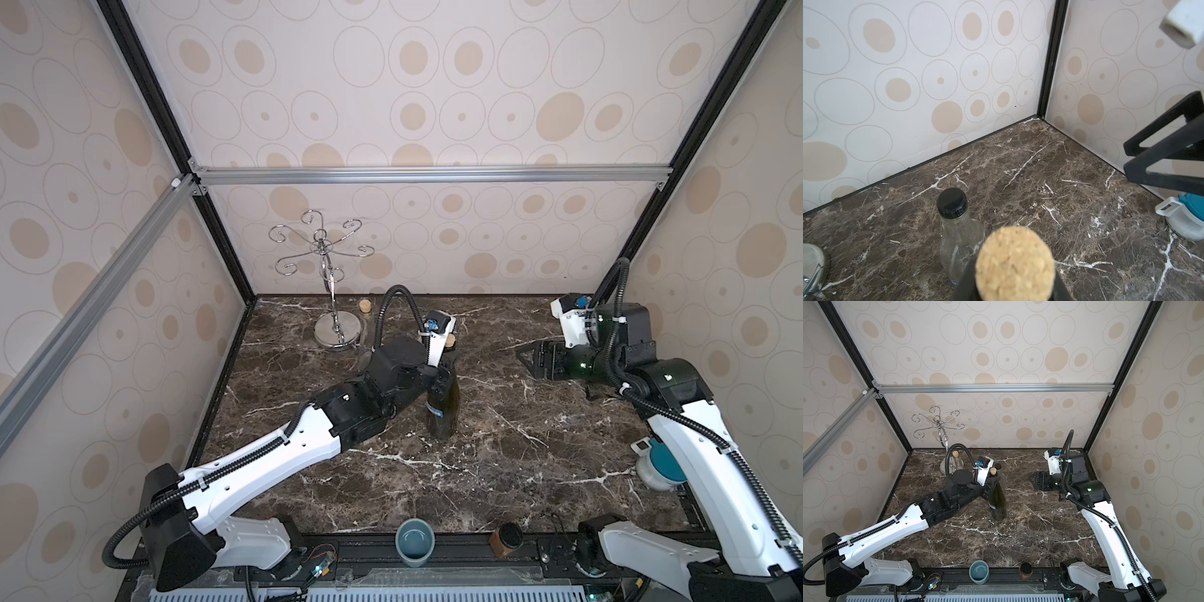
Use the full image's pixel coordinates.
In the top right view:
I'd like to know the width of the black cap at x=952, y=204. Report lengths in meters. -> 0.028 meters
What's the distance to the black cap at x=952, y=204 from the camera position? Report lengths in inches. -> 6.9 inches
